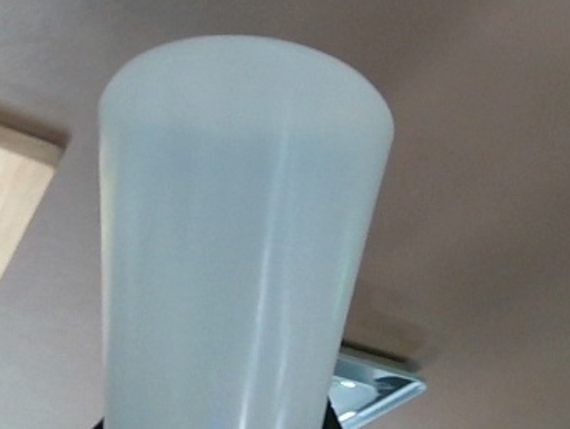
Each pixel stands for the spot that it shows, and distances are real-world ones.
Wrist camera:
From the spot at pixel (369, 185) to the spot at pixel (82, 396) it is 0.530 metres.
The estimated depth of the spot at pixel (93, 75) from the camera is 0.305 metres.
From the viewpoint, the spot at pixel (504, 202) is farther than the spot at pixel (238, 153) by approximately 0.272 metres.
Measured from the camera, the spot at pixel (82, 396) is 0.592 metres away.
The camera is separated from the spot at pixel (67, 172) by 0.359 metres.
